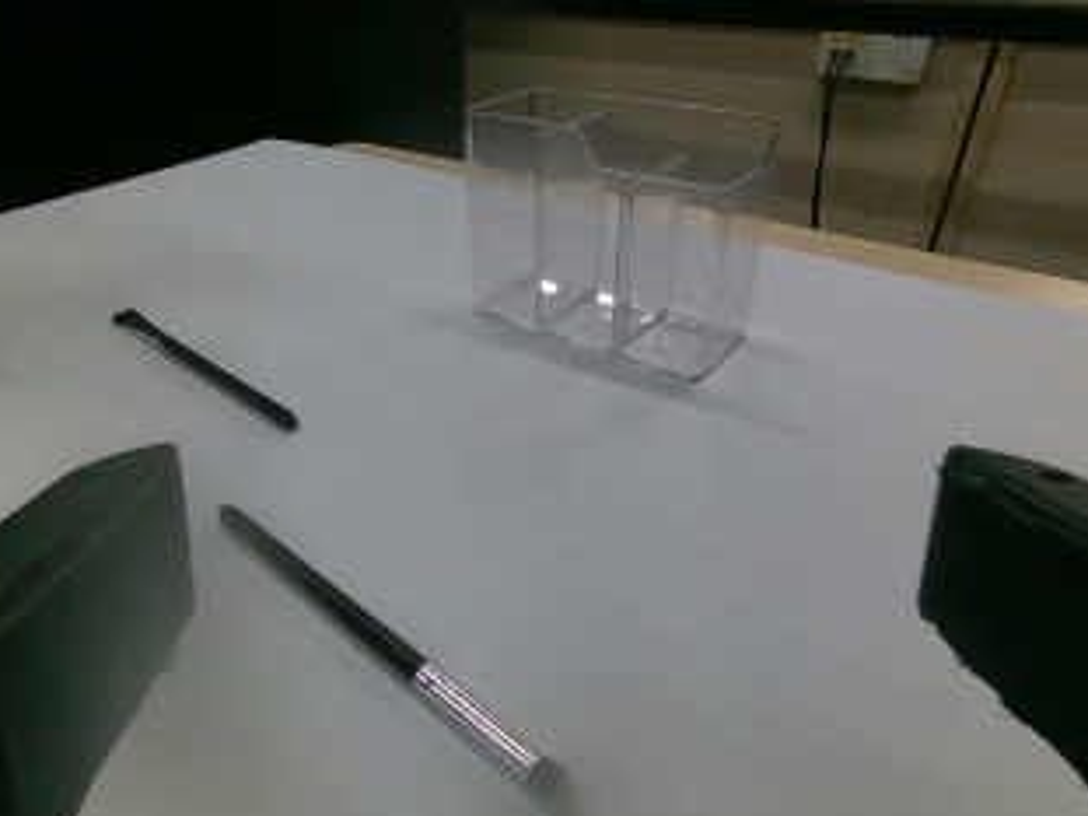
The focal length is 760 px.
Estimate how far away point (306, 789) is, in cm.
18.1
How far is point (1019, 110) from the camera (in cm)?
120.7
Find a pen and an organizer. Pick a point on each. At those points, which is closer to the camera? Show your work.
Pen: pixel (127, 320), depth ~ 38.2 cm
Organizer: pixel (617, 183), depth ~ 30.8 cm
Compare the depths: 30.8 < 38.2
Closer to the camera: organizer
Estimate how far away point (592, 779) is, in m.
0.181
